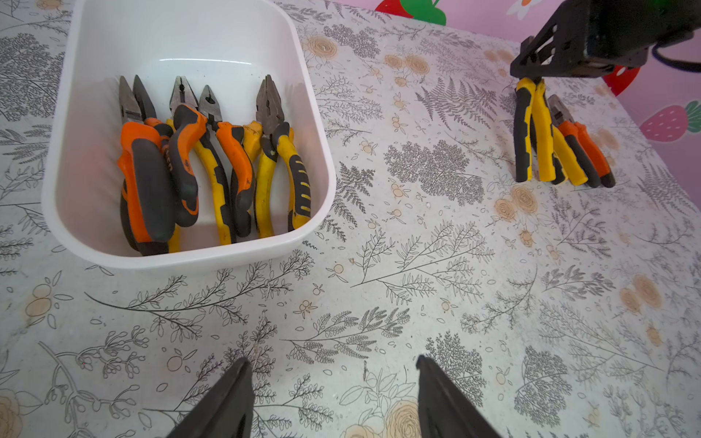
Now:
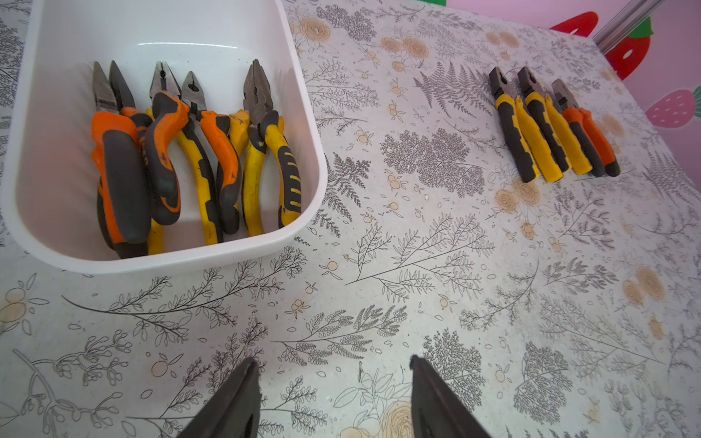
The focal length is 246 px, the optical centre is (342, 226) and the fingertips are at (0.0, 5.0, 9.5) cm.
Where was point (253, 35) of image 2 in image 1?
[265, 52]
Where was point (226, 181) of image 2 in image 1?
[241, 187]
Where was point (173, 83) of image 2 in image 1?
[192, 96]
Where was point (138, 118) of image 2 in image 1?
[160, 127]
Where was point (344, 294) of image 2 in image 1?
[349, 295]
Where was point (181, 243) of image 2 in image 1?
[197, 243]
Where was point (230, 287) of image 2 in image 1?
[242, 287]
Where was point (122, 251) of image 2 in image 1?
[144, 249]
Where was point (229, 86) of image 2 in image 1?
[242, 99]
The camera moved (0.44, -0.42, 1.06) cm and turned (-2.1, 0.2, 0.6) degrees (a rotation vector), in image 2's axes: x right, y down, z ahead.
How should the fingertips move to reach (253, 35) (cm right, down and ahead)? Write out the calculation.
Same point in image 1: (265, 52)
Lens distortion: small
Without the rotation = (265, 52) rotated by (2.1, -0.2, -0.6) degrees = (260, 39)
Disparity in x = 260 - 253 = 7 px, too small to triangulate
Depth by eye ~ 22.8 cm
Right of the camera ~ -8.2 cm
Down from the camera ~ -16.7 cm
From the fingertips = (right, down, depth) - fingertips = (-8.2, -16.7, 22.8) - (0.0, 5.0, 9.5) = (-8.2, -21.7, 13.3) cm
Is that point where the fingertips would close? no
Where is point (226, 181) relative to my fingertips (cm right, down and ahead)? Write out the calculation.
Same point in image 1: (241, 187)
Lens distortion: small
Without the rotation = (241, 187) rotated by (2.1, -0.2, -0.6) degrees = (239, 179)
Disparity in x = 239 - 226 = 13 px
Pixels from centre = 239 - 342 = -103 px
Depth = (focal length * move right - pixels from centre * move ahead) / disparity = (246 * 0.44 - (-103) * 1.06) / 13 = (108.24 - (-109.18)) / 13 = 217.42 / 13 = 16.7 cm
Right of the camera ~ -7.9 cm
Down from the camera ~ -2.9 cm
From the fingertips = (right, down, depth) - fingertips = (-7.9, -2.9, 16.7) - (0.0, 5.0, 9.5) = (-7.9, -7.9, 7.2) cm
Is that point where the fingertips would close? no
